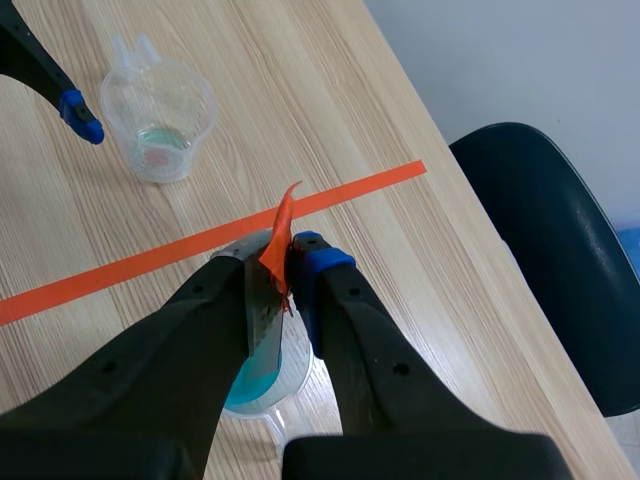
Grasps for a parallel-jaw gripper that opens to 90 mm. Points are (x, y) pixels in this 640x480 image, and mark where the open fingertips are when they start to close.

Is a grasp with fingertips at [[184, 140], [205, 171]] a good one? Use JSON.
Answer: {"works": true}

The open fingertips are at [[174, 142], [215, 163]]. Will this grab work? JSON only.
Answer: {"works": true}

